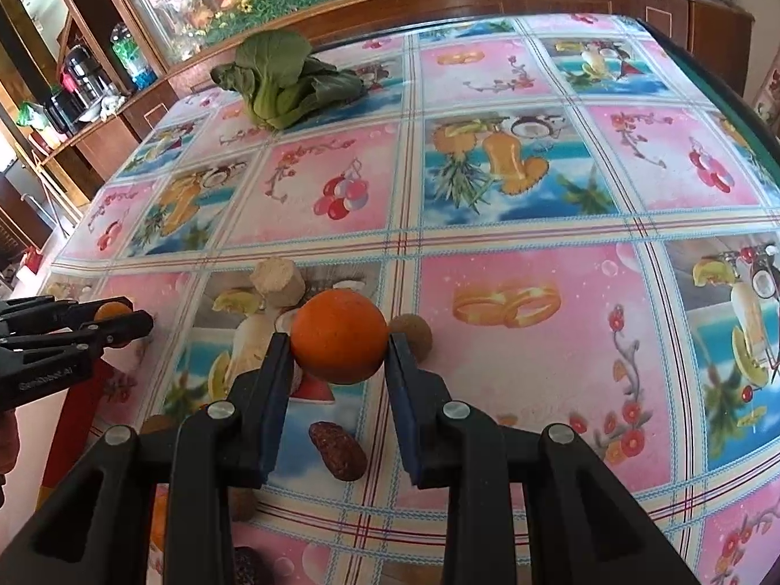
**Question:** Does moving the green leafy vegetable to where the orange located at column 337, row 330 is mean moving it farther from the camera or closer to the camera?
**Answer:** Closer

**Question:** Does the orange located at column 337, row 330 measure over 70 mm across? Return a boolean.
**Answer:** False

**Question:** with the orange located at column 337, row 330 as reference, is the green leafy vegetable up or down in the image
**Answer:** Up

